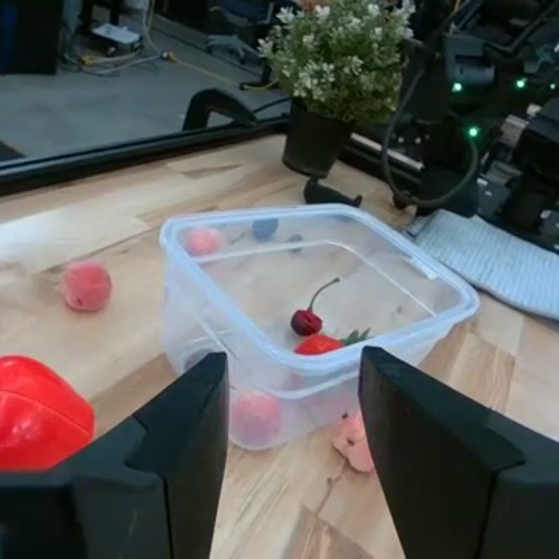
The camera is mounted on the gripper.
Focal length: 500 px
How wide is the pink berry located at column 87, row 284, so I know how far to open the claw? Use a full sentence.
The pink berry located at column 87, row 284 is roughly 2.9 cm across.

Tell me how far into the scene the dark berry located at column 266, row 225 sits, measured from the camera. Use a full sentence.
The dark berry located at column 266, row 225 appears at a camera distance of 30.6 cm.

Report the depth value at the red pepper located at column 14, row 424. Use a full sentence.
The distance from the camera to the red pepper located at column 14, row 424 is 18.6 cm.

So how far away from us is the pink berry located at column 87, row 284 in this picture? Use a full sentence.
The depth of the pink berry located at column 87, row 284 is 30.8 cm.

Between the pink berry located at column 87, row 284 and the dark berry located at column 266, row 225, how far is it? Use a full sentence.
The dark berry located at column 266, row 225 and the pink berry located at column 87, row 284 sit about 11.5 cm from each other.

